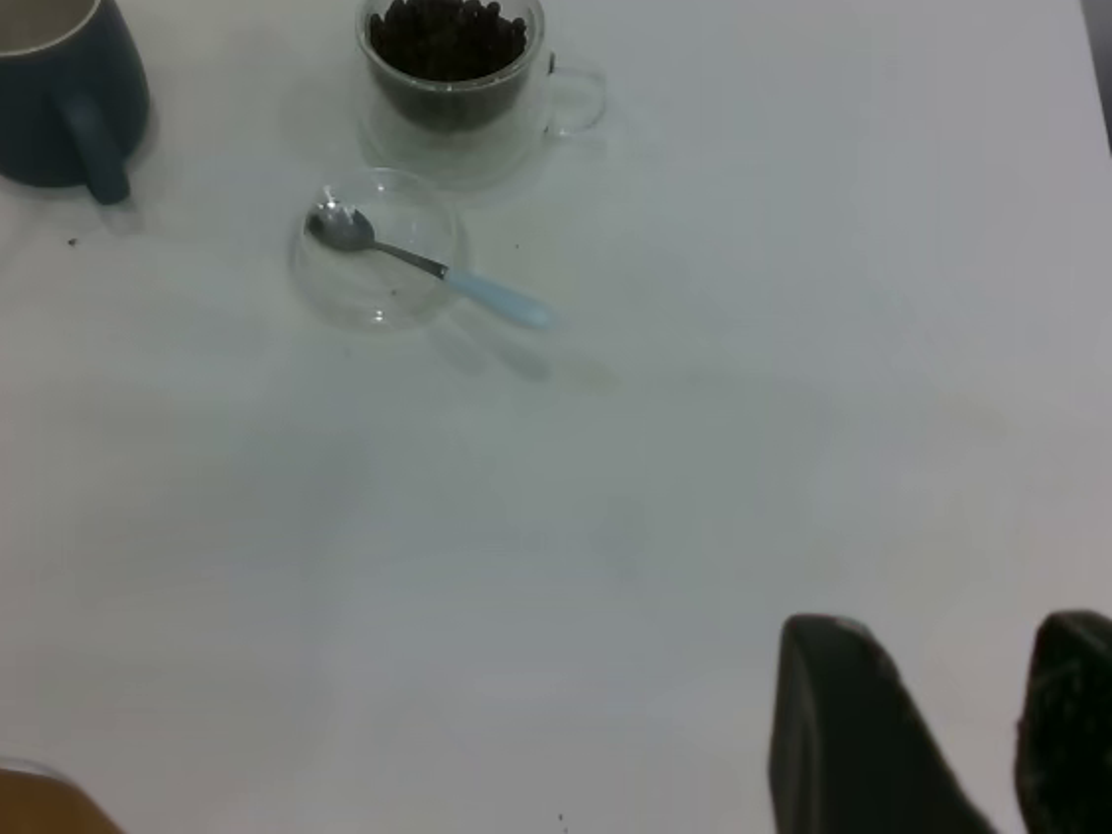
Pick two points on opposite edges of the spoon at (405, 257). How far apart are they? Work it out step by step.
Physical size ≈ 12.9 cm
Edge pixels: (311, 214), (551, 323)
Size in the image = sqrt((551 - 311)^2 + (323 - 214)^2) = 264 px
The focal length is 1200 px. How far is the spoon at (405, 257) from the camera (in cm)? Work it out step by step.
Distance = focal length * physical size / size in the image = 1200 * 12.9 / 264 = 58.6 cm
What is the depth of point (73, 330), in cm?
55.0
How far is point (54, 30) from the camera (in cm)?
56.7
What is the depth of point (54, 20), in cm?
56.4
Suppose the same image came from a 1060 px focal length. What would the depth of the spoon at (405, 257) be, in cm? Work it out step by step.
Distance = focal length * physical size / size in the image = 1060 * 12.9 / 264 = 51.8 cm
